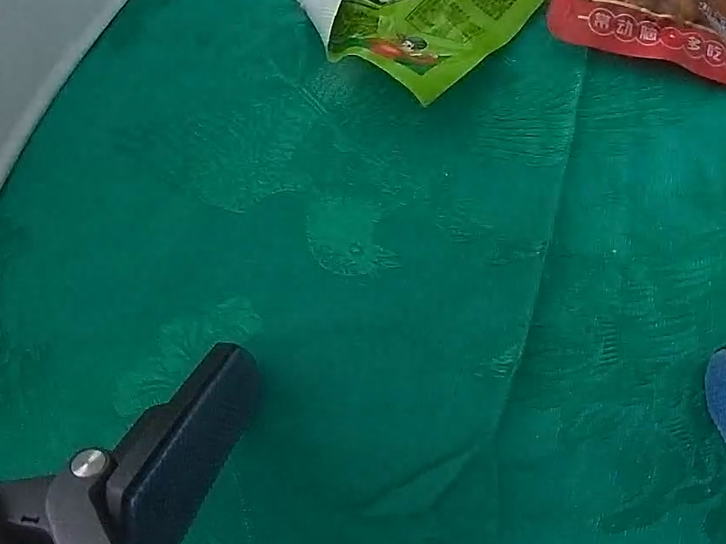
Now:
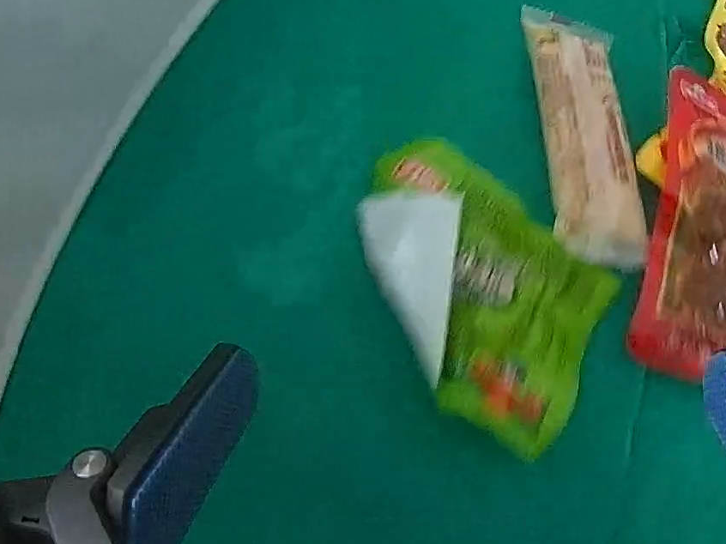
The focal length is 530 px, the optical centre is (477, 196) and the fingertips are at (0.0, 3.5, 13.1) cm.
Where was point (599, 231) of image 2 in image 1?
out of view
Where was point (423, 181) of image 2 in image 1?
out of view
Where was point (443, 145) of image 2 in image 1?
out of view
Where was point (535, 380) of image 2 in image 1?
[436, 46]
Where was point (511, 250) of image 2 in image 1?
out of view
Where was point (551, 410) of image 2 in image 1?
[449, 61]
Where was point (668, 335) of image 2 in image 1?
[593, 13]
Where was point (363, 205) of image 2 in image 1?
out of view
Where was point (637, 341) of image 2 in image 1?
[557, 22]
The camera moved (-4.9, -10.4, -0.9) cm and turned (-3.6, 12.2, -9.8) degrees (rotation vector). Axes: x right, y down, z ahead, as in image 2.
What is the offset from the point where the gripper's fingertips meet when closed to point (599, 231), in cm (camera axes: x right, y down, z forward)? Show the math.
In image 1: out of view, so can't triangulate
Estimated depth: about 16.9 cm
Right of the camera = (x - centre x) * depth / focal length = (599 - 477) * 16.9 / 530 = 3.9 cm
Down from the camera = (y - centre y) * depth / focal length = (231 - 196) * 16.9 / 530 = 1.1 cm
From the fingertips = (right, down, depth) - fingertips = (3.9, 1.1, 16.9) - (0.0, 3.5, 13.1) = (3.9, -2.4, 3.8) cm
Would closing now pinch that exact spot? no
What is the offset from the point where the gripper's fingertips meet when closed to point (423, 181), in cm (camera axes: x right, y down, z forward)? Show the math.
In image 1: out of view, so can't triangulate
Estimated depth: about 15.8 cm
Right of the camera = (x - centre x) * depth / focal length = (423 - 477) * 15.8 / 530 = -1.6 cm
Down from the camera = (y - centre y) * depth / focal length = (181 - 196) * 15.8 / 530 = -0.4 cm
From the fingertips = (right, down, depth) - fingertips = (-1.6, -0.4, 15.8) - (0.0, 3.5, 13.1) = (-1.6, -3.9, 2.7) cm
Would closing now pinch that exact spot? no
